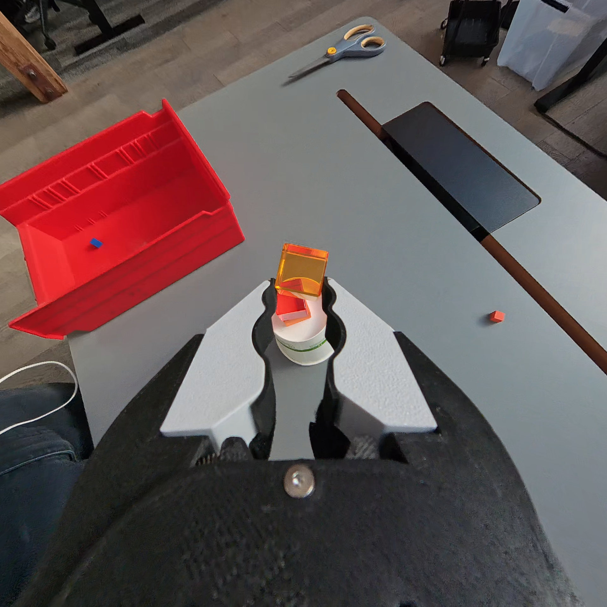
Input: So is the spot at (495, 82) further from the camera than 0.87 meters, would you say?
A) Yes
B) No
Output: A
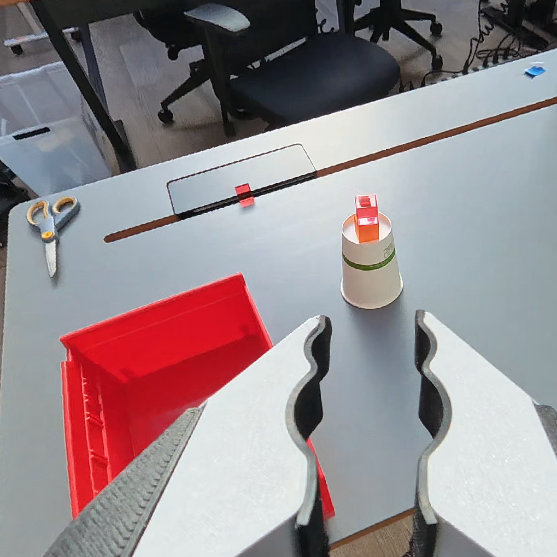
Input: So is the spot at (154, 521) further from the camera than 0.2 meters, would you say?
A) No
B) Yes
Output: A
